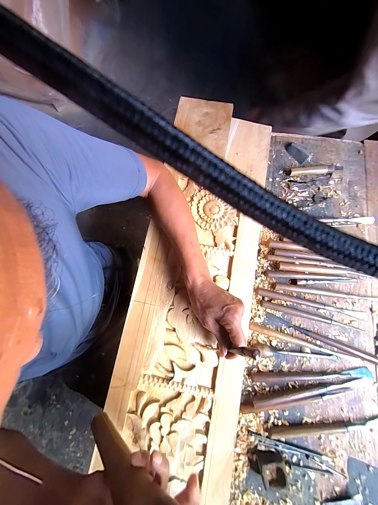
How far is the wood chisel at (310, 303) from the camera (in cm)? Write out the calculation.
Edges: (256, 290), (367, 316)
Physical size parallel to the image plane ~ 26.8 cm
Size in the image = sqrt((367 - 256)**2 + (316 - 290)**2) = 114 px
Focal length ~ 170 px
Distance = focal length * physical size / size in the image = 170 * 26.8 / 114 = 40.0 cm
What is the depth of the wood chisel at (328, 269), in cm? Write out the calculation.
Edges: (279, 267), (367, 275)
Physical size parallel to the image plane ~ 21.6 cm
Size in the image = sqrt((367 - 279)**2 + (275 - 267)**2) = 88 px
Distance = focal length * physical size / size in the image = 170 * 21.6 / 88 = 41.7 cm
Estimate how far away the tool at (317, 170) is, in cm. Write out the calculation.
Edges: (285, 173), (342, 168)
Physical size parallel to the image plane ~ 16.1 cm
Size in the image = sqrt((342 - 285)**2 + (173 - 168)**2) = 57 px
Distance = focal length * physical size / size in the image = 170 * 16.1 / 57 = 48.0 cm
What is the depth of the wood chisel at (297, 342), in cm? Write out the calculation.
Edges: (249, 325), (351, 360)
Physical size parallel to the image plane ~ 24.4 cm
Size in the image = sqrt((351 - 249)**2 + (360 - 325)**2) = 108 px
Distance = focal length * physical size / size in the image = 170 * 24.4 / 108 = 38.4 cm
